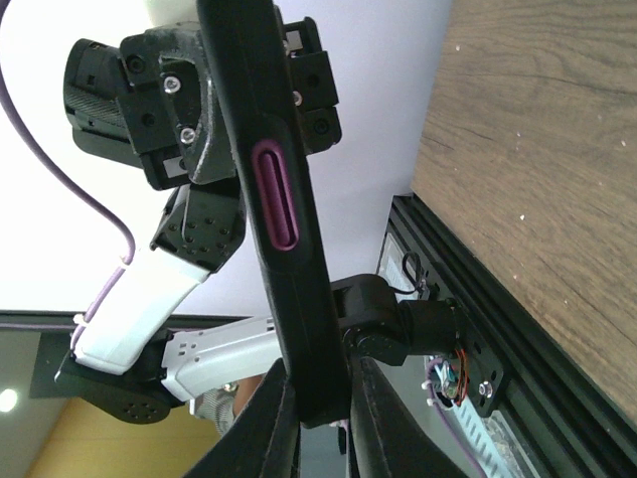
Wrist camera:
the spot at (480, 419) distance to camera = 15.7 in.
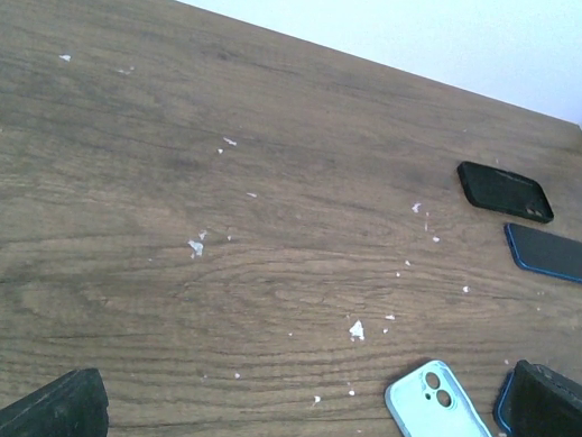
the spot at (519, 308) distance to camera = 19.7 in.
